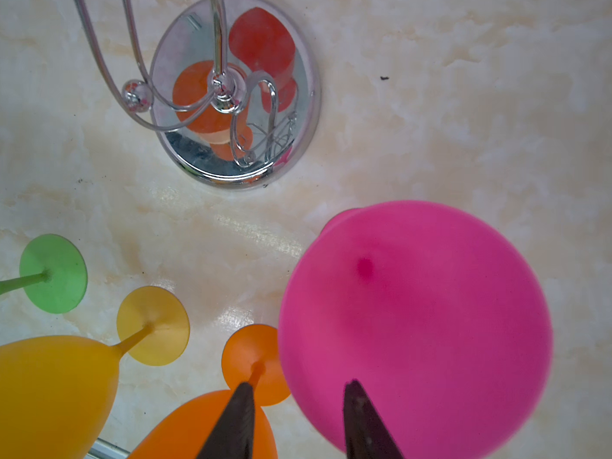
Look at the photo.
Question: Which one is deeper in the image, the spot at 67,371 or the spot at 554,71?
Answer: the spot at 554,71

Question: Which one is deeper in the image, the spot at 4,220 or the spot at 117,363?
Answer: the spot at 4,220

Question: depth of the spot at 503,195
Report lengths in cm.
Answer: roughly 24.3 cm

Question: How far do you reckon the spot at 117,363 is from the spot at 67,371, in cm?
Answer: roughly 5.2 cm

